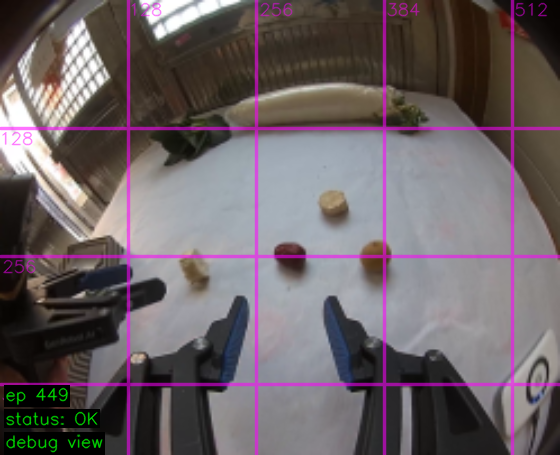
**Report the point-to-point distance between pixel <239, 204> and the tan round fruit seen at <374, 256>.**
16.7 cm

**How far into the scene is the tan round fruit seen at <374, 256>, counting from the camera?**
15.3 cm

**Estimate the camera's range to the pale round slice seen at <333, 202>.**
19.8 cm

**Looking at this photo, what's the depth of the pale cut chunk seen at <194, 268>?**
19.0 cm

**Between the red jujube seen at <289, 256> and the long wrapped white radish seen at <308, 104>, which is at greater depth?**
the long wrapped white radish

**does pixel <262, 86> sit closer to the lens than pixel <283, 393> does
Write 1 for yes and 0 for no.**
0

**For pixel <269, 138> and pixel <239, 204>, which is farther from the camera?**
pixel <269, 138>

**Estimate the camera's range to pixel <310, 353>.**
14.4 cm

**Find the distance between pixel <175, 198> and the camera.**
30.2 cm

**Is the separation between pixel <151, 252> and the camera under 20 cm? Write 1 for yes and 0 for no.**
0

